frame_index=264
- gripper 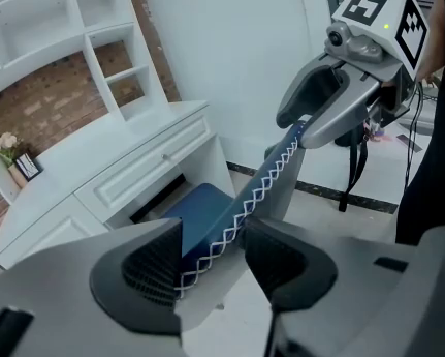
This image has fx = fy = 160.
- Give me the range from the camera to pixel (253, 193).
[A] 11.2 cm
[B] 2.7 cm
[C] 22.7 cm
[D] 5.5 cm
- [A] 11.2 cm
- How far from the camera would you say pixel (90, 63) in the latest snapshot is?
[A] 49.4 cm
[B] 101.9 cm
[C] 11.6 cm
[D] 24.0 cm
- [A] 49.4 cm
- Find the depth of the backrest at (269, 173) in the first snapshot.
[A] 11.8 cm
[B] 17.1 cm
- [A] 11.8 cm
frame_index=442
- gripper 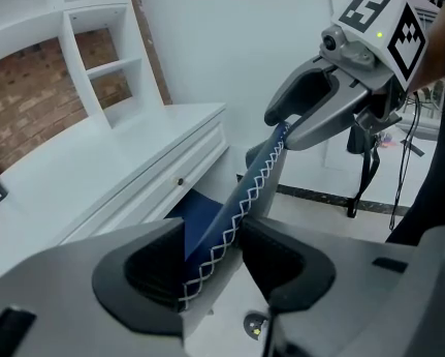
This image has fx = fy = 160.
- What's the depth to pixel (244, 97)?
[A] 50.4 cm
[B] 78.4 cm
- [B] 78.4 cm
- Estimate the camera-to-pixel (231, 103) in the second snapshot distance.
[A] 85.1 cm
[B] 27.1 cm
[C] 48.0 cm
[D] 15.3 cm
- [A] 85.1 cm
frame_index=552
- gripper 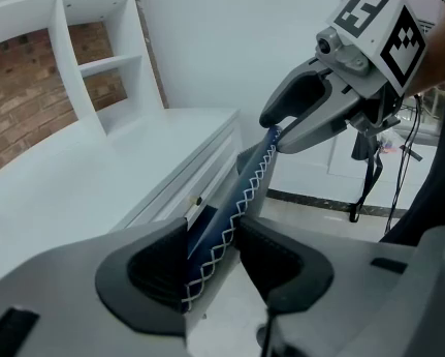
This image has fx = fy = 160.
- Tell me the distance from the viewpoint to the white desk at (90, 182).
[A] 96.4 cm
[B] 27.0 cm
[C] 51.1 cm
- [B] 27.0 cm
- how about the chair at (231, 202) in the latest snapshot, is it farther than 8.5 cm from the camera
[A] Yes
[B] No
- [A] Yes
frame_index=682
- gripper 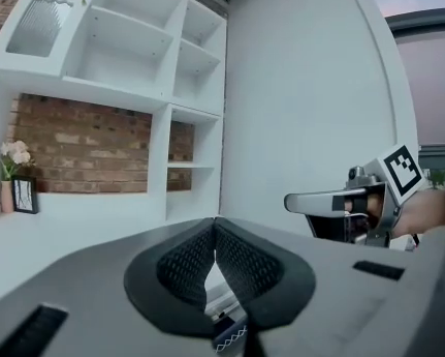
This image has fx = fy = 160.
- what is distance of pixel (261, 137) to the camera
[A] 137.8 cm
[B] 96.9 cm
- [B] 96.9 cm
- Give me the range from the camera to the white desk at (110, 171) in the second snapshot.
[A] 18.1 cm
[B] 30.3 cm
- [B] 30.3 cm
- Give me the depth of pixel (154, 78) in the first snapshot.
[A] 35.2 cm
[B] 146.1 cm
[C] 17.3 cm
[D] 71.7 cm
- [D] 71.7 cm
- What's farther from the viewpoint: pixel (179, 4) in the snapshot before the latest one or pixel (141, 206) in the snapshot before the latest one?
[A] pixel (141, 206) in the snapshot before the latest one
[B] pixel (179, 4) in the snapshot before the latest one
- [B] pixel (179, 4) in the snapshot before the latest one
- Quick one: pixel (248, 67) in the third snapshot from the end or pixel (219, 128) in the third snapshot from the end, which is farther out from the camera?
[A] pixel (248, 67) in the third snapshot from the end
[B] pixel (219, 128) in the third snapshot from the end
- [A] pixel (248, 67) in the third snapshot from the end
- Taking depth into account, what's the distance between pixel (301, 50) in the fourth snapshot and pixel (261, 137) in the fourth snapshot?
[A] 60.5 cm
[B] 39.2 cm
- [A] 60.5 cm
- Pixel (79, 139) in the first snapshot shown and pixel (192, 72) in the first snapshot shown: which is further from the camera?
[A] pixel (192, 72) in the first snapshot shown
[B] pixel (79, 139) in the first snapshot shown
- [A] pixel (192, 72) in the first snapshot shown
